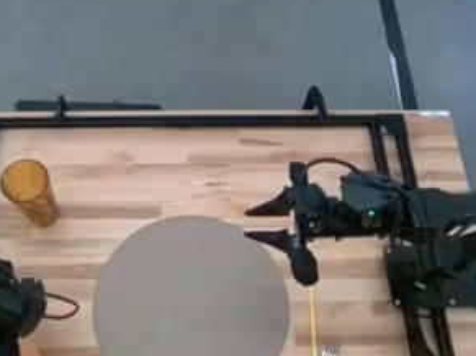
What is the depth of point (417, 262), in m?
0.920
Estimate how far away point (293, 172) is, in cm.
81.9
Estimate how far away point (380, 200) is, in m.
0.688
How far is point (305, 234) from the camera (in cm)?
79.0
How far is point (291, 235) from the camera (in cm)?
78.8
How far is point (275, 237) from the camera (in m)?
0.794
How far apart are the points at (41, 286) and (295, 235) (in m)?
0.420
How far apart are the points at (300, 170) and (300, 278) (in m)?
0.169
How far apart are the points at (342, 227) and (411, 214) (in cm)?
9.6
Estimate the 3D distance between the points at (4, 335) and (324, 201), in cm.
54.9
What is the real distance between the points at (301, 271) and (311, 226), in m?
0.070
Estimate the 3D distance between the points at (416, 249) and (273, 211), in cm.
29.5
